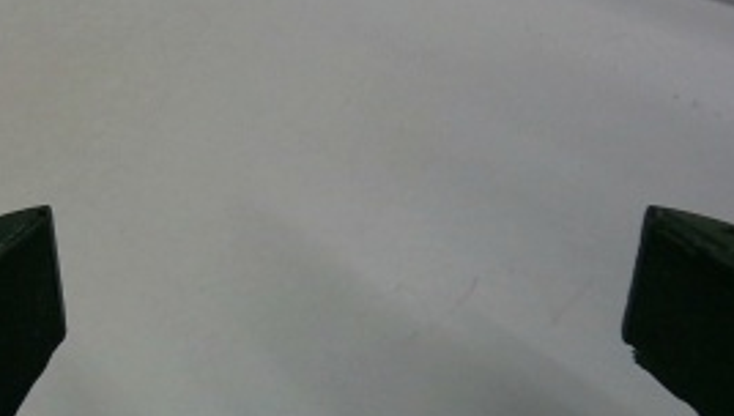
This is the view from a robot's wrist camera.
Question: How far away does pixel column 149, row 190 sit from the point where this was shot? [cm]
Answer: It's about 16.8 centimeters away.

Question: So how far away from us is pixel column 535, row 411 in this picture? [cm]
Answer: It's 12.9 centimeters away.

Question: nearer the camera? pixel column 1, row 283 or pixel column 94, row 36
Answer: Pixel column 1, row 283 is in front.

